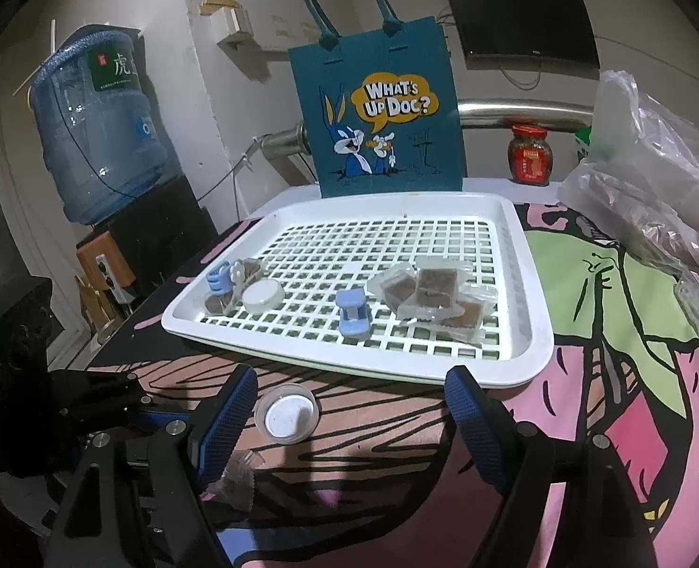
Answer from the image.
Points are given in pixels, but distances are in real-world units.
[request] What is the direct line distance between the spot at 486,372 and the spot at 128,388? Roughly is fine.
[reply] about 0.22 m
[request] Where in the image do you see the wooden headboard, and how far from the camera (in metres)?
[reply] I can't see the wooden headboard here.
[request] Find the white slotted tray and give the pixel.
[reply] 531,305
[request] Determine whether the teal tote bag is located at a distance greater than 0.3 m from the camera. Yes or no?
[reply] yes
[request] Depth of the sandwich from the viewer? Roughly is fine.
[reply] I don't see the sandwich anywhere in the frame.
